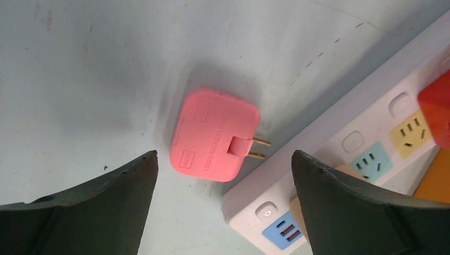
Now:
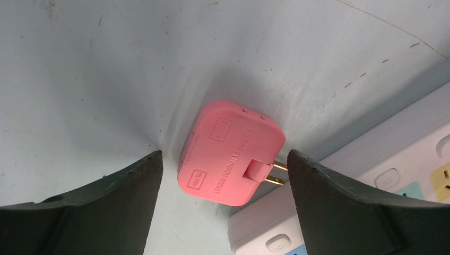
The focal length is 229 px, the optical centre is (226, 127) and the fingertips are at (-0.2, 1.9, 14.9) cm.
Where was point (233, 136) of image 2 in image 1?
[213, 117]
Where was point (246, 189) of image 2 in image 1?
[232, 165]
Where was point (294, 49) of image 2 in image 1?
[257, 37]
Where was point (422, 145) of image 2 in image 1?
[376, 108]
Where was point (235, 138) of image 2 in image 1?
[216, 118]
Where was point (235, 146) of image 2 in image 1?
[216, 125]
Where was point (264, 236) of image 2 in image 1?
[252, 204]
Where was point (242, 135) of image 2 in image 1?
[221, 115]
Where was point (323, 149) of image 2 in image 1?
[297, 122]
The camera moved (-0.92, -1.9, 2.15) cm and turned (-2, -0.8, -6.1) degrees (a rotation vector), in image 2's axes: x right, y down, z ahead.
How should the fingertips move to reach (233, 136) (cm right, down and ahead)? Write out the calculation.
In image 1: (213, 117)
Lens distortion: small
Corrected for the turn = (213, 117) rotated by (2, 0.8, 6.1) degrees = (218, 108)
Disparity in y = 108 - 136 = -28 px
Pixels from centre = 108 - 127 = -19 px
Depth = (focal length * move down - pixels from centre * move ahead) / disparity = (229 * (-1.9) - (-19) * 2.15) / (-28) = (-435.1 - (-40.85)) / (-28) = -394.25 / (-28) = 14.1 cm
Right of the camera = (x - centre x) * depth / focal length = (233 - 226) * 14.1 / 229 = 0.4 cm
Down from the camera = (y - centre y) * depth / focal length = (136 - 127) * 14.1 / 229 = 0.6 cm
Offset = (right, down, depth) - fingertips = (0.4, 0.6, 14.1) - (-0.2, 1.9, 14.9) = (0.6, -1.3, -0.8) cm
Between the fingers? maybe
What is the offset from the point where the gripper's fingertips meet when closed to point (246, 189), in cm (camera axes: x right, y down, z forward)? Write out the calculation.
In image 1: (232, 165)
Lens distortion: small
Corrected for the turn = (232, 165) rotated by (2, 0.8, 6.1) degrees = (232, 157)
Disparity in y = 157 - 189 = -32 px
Pixels from centre = 157 - 127 = 30 px
Depth = (focal length * move down - pixels from centre * move ahead) / disparity = (229 * (-1.9) - 30 * 2.15) / (-32) = (-435.1 - 64.5) / (-32) = -499.6 / (-32) = 15.6 cm
Right of the camera = (x - centre x) * depth / focal length = (246 - 226) * 15.6 / 229 = 1.4 cm
Down from the camera = (y - centre y) * depth / focal length = (189 - 127) * 15.6 / 229 = 4.2 cm
Offset = (right, down, depth) - fingertips = (1.4, 4.2, 15.6) - (-0.2, 1.9, 14.9) = (1.6, 2.3, 0.7) cm
Between the fingers? no
